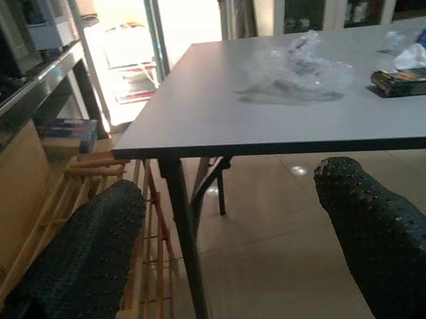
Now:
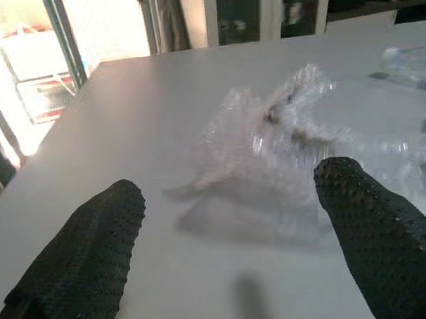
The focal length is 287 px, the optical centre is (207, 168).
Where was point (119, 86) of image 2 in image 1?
[203, 55]
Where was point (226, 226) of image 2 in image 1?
[261, 101]
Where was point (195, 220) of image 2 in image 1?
[246, 99]
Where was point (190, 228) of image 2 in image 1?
[243, 101]
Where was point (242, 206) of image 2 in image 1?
[271, 95]
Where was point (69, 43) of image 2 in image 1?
[159, 36]
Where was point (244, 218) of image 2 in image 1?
[271, 98]
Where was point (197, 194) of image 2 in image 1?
[248, 92]
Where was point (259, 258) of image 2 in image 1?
[274, 109]
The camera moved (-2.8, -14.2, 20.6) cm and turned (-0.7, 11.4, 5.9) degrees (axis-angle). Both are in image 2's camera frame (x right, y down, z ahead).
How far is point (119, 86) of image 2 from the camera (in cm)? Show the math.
In image 1: (203, 55)
Lens distortion: small
With the camera's turn undone = (203, 55) rotated by (0.7, -11.4, -5.9) degrees = (133, 52)
Parallax in y = 52 - 86 = -34 px
Pixels from centre = 52 - 168 = -116 px
Depth = (focal length × move down - pixels from centre × move ahead) / parallax = (287 × (-14.2) - (-116) × 20.6) / (-34) = (-4075.4 - (-2389.6)) / (-34) = -1685.8 / (-34) = 49.6 cm
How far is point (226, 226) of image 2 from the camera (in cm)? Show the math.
In image 1: (261, 101)
Lens distortion: small
With the camera's turn undone = (261, 101) rotated by (0.7, -11.4, -5.9) degrees = (196, 96)
Parallax in y = 96 - 226 = -130 px
Pixels from centre = 96 - 168 = -72 px
Depth = (focal length × move down - pixels from centre × move ahead) / parallax = (287 × (-14.2) - (-72) × 20.6) / (-130) = (-4075.4 - (-1483.2)) / (-130) = -2592.2 / (-130) = 19.9 cm
